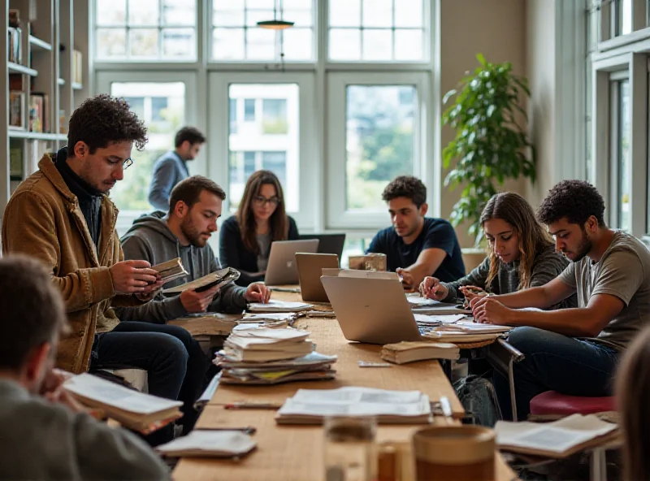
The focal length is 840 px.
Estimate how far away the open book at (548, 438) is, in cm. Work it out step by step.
Endpoints: (496, 439), (617, 429)
Physical size ≈ 25.4 cm
Size in the image = √((617 - 496)² + (439 - 429)²) = 121 px
Depth = focal length × physical size / size in the image = 840 × 25.4 / 121 = 176.3 cm
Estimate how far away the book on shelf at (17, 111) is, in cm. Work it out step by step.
Endpoints: (17, 91), (17, 127)
Physical size ≈ 22.5 cm
Size in the image = 127 - 91 = 36 px
Depth = focal length × physical size / size in the image = 840 × 22.5 / 36 = 525.0 cm
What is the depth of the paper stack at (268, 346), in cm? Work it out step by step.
Endpoints: (223, 348), (312, 342)
Physical size ≈ 23.2 cm
Size in the image = √((312 - 223)² + (348 - 342)²) = 89 px
Depth = focal length × physical size / size in the image = 840 × 23.2 / 89 = 219.0 cm
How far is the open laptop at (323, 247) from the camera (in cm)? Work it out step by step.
Endpoints: (298, 237), (343, 247)
Physical size ≈ 25.3 cm
Size in the image = √((343 - 298)² + (247 - 237)²) = 46 px
Depth = focal length × physical size / size in the image = 840 × 25.3 / 46 = 462.0 cm
